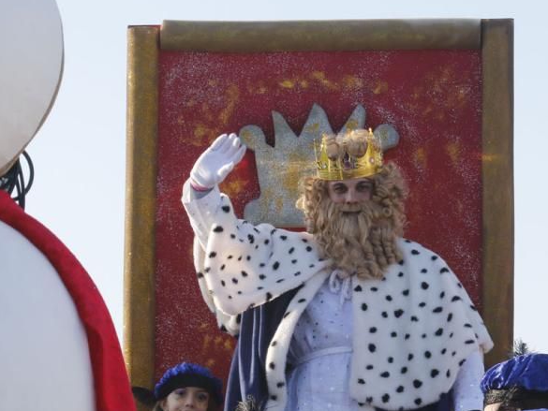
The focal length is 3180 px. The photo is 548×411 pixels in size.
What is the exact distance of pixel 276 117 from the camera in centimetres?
1299

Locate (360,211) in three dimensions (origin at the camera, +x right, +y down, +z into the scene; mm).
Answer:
(312, 20, 11521)

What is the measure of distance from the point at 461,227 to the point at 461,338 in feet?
4.96

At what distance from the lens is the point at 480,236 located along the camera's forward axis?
1280 centimetres

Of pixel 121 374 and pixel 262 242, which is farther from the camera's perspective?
pixel 262 242

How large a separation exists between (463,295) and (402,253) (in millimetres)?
282

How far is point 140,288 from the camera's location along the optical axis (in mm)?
12831

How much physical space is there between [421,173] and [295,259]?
1.48 metres

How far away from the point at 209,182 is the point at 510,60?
6.88ft

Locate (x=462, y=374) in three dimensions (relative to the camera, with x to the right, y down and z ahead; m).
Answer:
(0.67, 0.60, 11.32)

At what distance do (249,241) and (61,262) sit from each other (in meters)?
4.80

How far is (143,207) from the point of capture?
12.9 meters

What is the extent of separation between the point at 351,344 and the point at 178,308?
5.43 feet

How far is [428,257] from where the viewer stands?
38.4ft

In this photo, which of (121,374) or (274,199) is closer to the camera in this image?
(121,374)

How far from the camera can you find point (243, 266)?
11.5 metres

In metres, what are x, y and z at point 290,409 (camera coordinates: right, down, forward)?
(0.06, 0.73, 11.35)

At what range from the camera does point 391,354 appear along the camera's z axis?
37.0 ft

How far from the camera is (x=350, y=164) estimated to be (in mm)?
11502

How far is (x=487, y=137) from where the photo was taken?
41.9 feet
